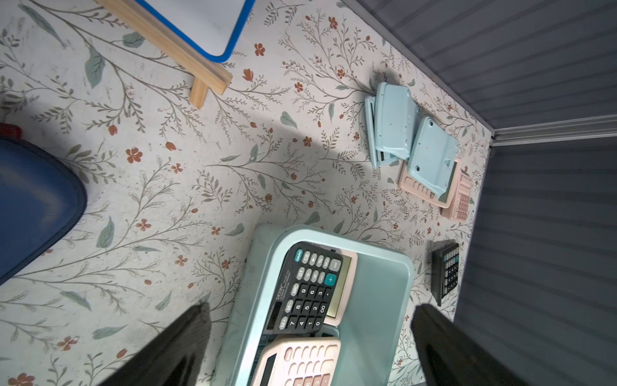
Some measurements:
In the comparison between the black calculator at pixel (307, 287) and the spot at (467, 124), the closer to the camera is the black calculator at pixel (307, 287).
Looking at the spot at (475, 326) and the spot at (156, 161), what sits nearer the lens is the spot at (156, 161).
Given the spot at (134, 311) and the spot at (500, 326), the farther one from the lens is the spot at (500, 326).
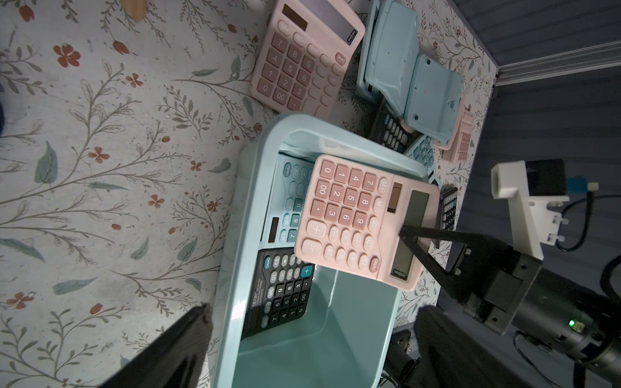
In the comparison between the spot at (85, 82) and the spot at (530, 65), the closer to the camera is the spot at (85, 82).
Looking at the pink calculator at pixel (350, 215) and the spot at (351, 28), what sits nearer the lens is the pink calculator at pixel (350, 215).
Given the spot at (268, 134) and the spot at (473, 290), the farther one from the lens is the spot at (473, 290).
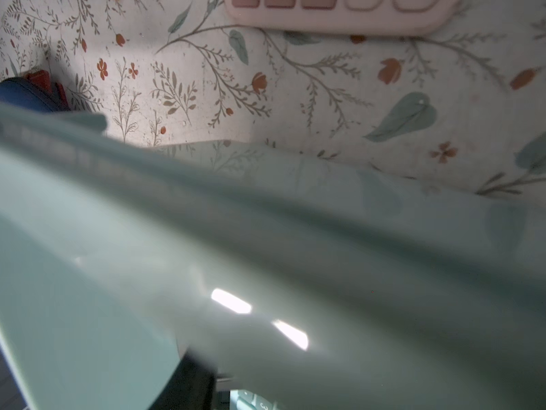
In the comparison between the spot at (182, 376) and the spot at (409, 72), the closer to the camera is the spot at (182, 376).
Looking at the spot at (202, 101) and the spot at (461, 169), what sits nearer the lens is the spot at (461, 169).
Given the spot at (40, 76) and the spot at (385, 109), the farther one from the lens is the spot at (40, 76).
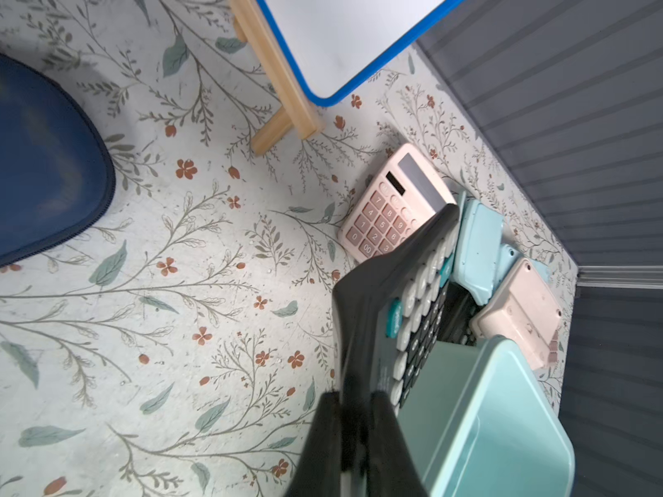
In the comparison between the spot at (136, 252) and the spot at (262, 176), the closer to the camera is the spot at (136, 252).
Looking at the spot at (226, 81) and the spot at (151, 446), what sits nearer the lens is the spot at (151, 446).
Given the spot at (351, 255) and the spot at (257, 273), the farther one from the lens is the spot at (351, 255).
